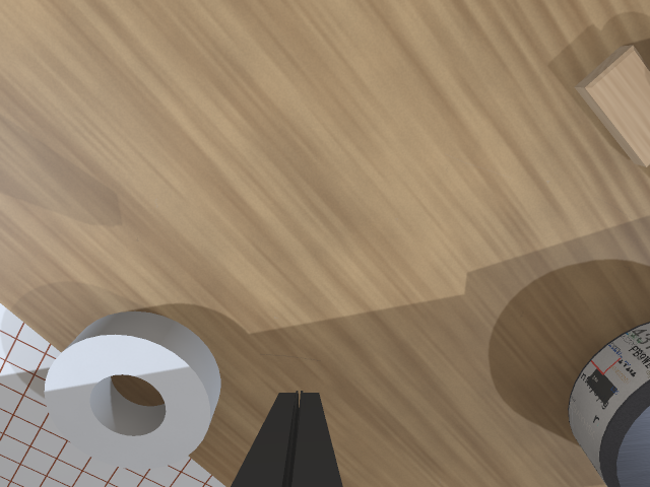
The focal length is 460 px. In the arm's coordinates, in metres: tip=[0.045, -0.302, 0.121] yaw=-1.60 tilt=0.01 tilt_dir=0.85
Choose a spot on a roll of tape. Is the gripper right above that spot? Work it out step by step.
Roll of tape: at (120, 418)
Spot straight below the gripper: (309, 313)
Offset right in the picture: about -0.086 m
Offset up in the picture: about -0.049 m
Picture right, in the arm's axes = (cos(yaw), sin(yaw)) = (cos(-1.60), sin(-1.60)) = (-0.029, -1.000)
Picture up, in the arm's axes = (-sin(yaw), cos(yaw)) = (1.000, -0.029)
Move = offset right * picture right + offset up * picture up = -0.086 * (-0.029, -1.000) + (-0.049) * (1.000, -0.029) = (-0.047, 0.087) m
Goal = tip + move = (0.045, -0.302) + (-0.047, 0.087) = (-0.002, -0.215) m
Distance to move = sqrt((-0.047)^2 + 0.087^2) = 0.099 m
Lined up (within 0.02 m)? 0.099 >= 0.02, so no
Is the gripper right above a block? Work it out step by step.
Block: at (622, 100)
Spot straight below the gripper: (309, 313)
Offset right in the picture: about 0.108 m
Offset up in the picture: about 0.087 m
Picture right, in the arm's axes = (cos(yaw), sin(yaw)) = (cos(-1.60), sin(-1.60)) = (-0.029, -1.000)
Picture up, in the arm's axes = (-sin(yaw), cos(yaw)) = (1.000, -0.029)
Move = offset right * picture right + offset up * picture up = 0.108 * (-0.029, -1.000) + 0.087 * (1.000, -0.029) = (0.084, -0.111) m
Goal = tip + move = (0.045, -0.302) + (0.084, -0.111) = (0.129, -0.413) m
Distance to move = sqrt(0.084^2 + (-0.111)^2) = 0.139 m
Lined up (within 0.02 m)? 0.139 >= 0.02, so no
